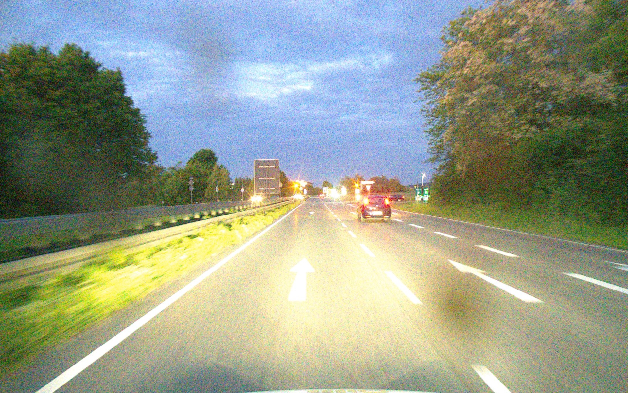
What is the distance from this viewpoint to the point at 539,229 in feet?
77.6

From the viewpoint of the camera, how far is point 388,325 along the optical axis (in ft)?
20.8

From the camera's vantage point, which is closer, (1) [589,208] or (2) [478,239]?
(2) [478,239]

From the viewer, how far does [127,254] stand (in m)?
8.91

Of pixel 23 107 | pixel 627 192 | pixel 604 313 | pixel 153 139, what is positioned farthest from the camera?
pixel 153 139

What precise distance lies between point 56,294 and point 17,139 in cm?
2779

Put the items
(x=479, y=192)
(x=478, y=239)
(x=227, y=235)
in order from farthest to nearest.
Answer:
(x=479, y=192), (x=478, y=239), (x=227, y=235)

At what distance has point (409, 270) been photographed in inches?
429

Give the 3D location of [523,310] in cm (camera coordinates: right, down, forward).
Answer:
(276, 151, 713)

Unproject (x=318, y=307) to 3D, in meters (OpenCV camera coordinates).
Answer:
(-0.02, 1.51, 7.36)

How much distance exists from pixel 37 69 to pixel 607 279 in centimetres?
3412

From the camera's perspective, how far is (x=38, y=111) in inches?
1338

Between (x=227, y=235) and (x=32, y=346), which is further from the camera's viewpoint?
(x=227, y=235)

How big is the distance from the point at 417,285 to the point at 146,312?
14.9 ft

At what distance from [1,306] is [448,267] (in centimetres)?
861

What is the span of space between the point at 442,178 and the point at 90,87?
32895mm

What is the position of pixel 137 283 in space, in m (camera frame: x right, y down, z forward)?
(-2.64, 1.24, 7.69)

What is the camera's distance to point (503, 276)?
399 inches

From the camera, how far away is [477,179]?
44.7 meters

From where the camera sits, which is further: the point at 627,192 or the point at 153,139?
the point at 153,139

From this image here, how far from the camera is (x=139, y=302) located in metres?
7.51

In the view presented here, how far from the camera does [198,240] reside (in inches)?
552

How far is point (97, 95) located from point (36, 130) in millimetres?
7300
